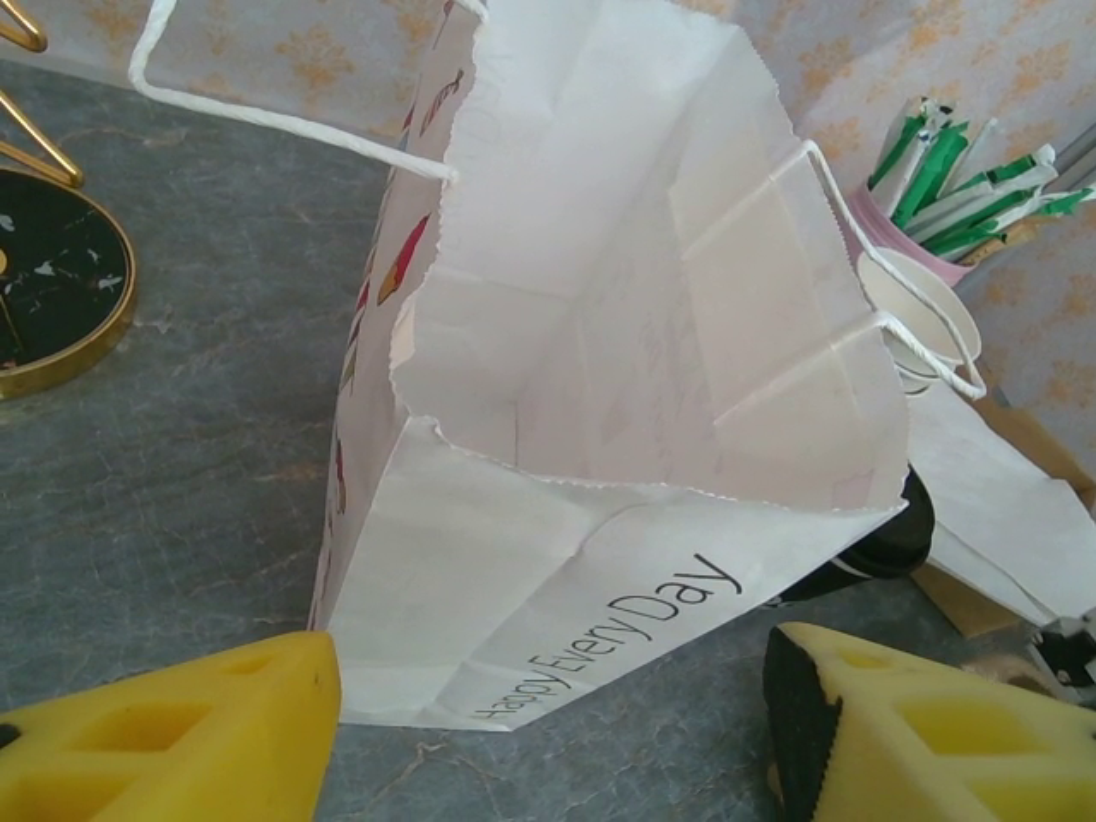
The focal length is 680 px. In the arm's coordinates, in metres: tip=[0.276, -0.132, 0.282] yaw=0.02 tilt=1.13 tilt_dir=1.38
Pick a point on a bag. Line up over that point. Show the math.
Bag: pixel (651, 343)
Going straight down, the gripper lands: below the picture
Offset right in the picture: about 0.086 m
Offset up in the picture: about 0.162 m
Picture right, in the arm's axes = (cos(yaw), sin(yaw)) = (cos(0.02), sin(0.02)) = (1.000, 0.020)
Picture up, in the arm's axes = (-sin(yaw), cos(yaw)) = (-0.020, 1.000)
Move = offset right * picture right + offset up * picture up = 0.086 * (1.000, 0.020) + 0.162 * (-0.020, 1.000) = (0.083, 0.164) m
Target = tip + move = (0.276, -0.132) + (0.083, 0.164) = (0.359, 0.032) m
Length of the move = sqrt(0.083^2 + 0.164^2) = 0.184 m
Lined up before moving (within 0.02 m)? 0.184 >= 0.02, so no
